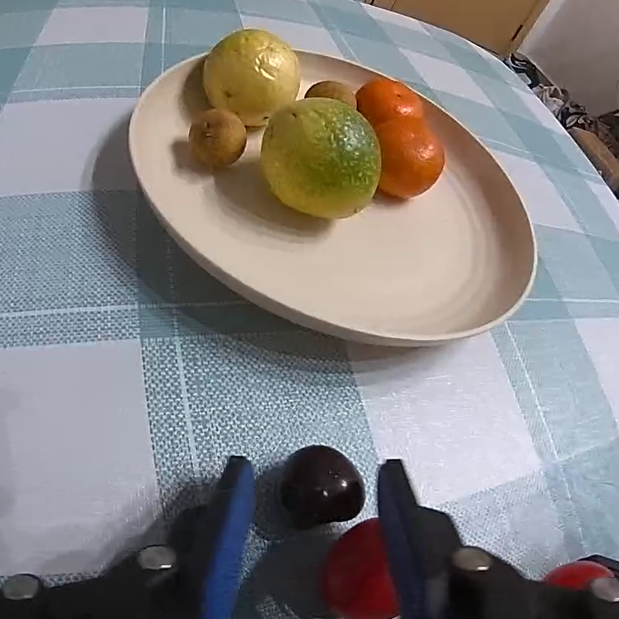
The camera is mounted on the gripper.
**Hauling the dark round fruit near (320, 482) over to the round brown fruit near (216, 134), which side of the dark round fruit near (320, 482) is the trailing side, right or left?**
right

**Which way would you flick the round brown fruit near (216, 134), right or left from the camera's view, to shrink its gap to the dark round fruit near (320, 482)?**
right

